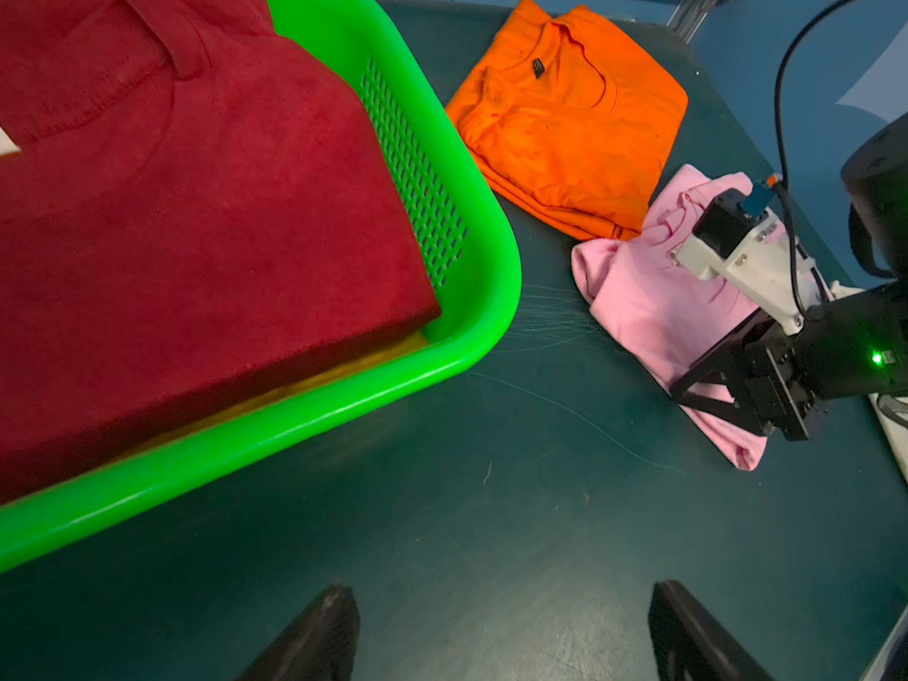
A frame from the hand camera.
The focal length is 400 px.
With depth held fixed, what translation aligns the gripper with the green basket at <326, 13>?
0.110 m left; 0.149 m up
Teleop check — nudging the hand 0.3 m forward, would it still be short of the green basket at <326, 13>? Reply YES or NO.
NO
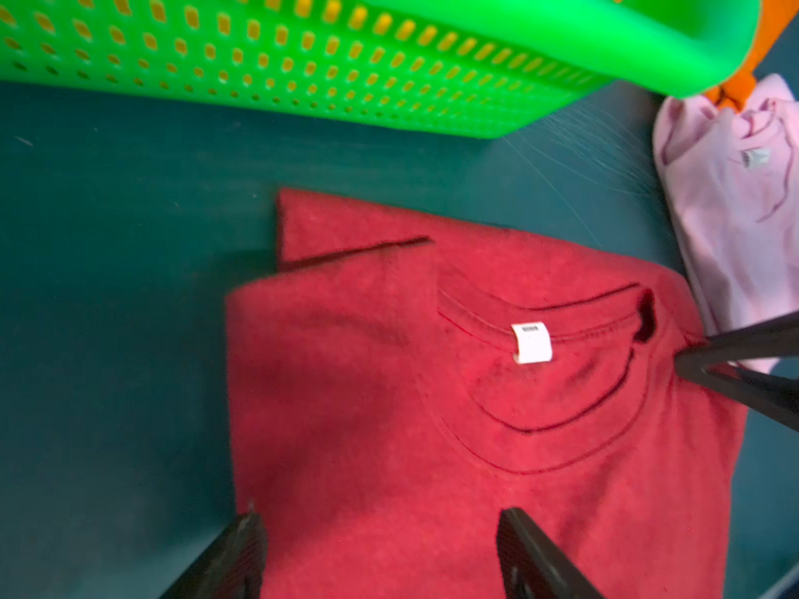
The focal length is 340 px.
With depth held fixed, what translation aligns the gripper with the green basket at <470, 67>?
0.030 m right; 0.106 m up
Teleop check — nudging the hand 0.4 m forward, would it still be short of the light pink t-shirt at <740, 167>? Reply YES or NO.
NO
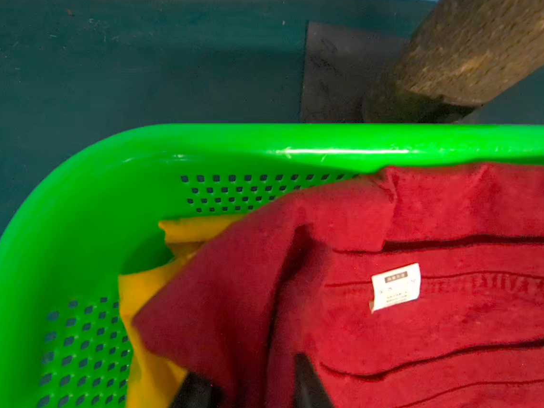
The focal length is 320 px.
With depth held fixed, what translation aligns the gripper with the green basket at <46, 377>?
0.084 m left; 0.042 m down
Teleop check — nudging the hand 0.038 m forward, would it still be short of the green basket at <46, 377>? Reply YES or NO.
NO
